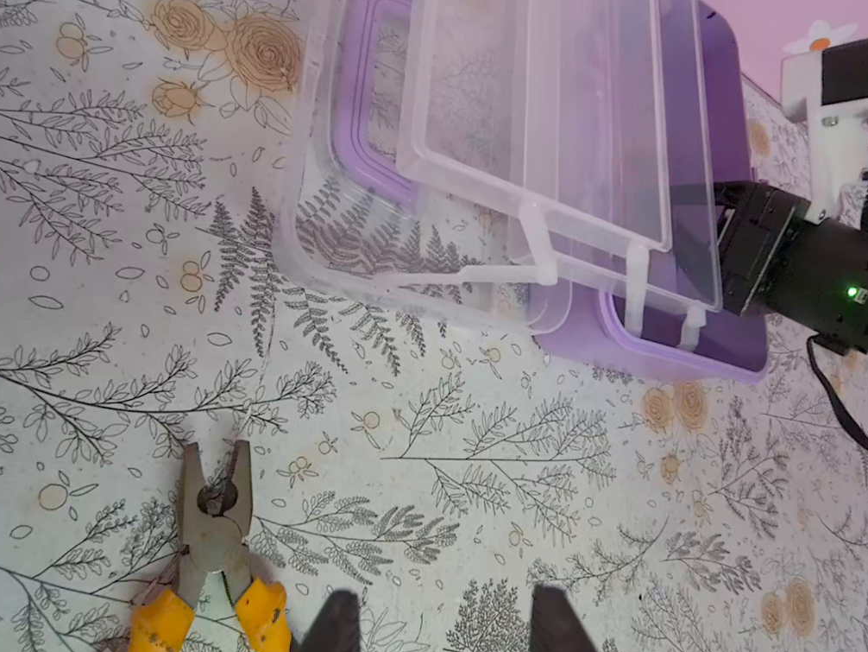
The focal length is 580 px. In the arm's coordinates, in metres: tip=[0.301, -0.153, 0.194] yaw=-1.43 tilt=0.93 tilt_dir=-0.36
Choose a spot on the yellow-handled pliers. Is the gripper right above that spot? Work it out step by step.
Yellow-handled pliers: pixel (215, 532)
Going straight down, the gripper lands at: (207, 547)
Offset right in the picture: about 0.002 m
Offset up in the picture: about 0.005 m
Picture right, in the arm's axes = (cos(yaw), sin(yaw)) = (cos(-1.43), sin(-1.43)) = (0.140, -0.990)
Picture up, in the arm's axes = (-sin(yaw), cos(yaw)) = (0.990, 0.140)
Move = offset right * picture right + offset up * picture up = 0.002 * (0.140, -0.990) + 0.005 * (0.990, 0.140) = (0.005, -0.001) m
Goal = tip + move = (0.301, -0.153) + (0.005, -0.001) = (0.306, -0.154) m
Distance to move = sqrt(0.005^2 + (-0.001)^2) = 0.005 m
Lined up (within 0.02 m)? 0.005 < 0.02, so yes
